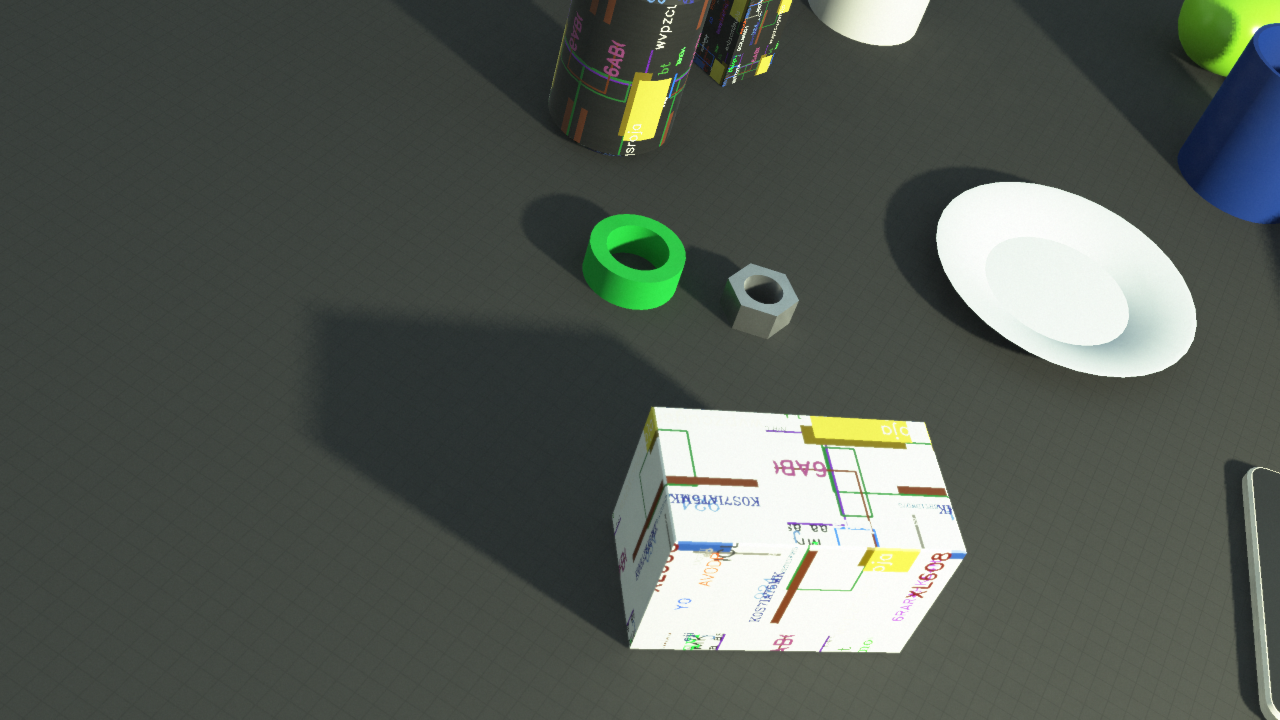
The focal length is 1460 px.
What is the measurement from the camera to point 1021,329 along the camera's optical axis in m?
0.762

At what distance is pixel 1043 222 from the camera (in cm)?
83.3

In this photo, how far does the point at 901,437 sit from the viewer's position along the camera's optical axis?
0.598 meters

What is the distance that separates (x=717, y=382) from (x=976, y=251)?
19.3 centimetres

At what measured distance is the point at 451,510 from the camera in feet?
2.014

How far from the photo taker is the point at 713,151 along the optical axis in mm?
821

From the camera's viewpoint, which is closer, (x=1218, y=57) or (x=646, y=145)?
(x=646, y=145)

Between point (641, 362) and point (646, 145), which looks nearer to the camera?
point (641, 362)

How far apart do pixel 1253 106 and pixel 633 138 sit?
37.2cm

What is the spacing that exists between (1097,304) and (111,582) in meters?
0.527

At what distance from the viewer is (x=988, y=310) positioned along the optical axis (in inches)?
29.99

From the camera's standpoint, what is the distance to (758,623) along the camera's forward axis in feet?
1.919

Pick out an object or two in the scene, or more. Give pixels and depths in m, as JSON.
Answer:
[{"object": "box", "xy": [781, 532], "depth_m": 0.549}]

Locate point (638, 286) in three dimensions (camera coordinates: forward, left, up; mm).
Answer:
(709, 1, 36)

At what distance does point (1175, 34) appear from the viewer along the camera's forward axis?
1035 millimetres

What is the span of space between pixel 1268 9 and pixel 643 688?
666 mm

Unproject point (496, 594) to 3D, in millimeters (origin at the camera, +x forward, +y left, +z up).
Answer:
(591, 58, -95)

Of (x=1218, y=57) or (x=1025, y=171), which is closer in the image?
(x=1025, y=171)
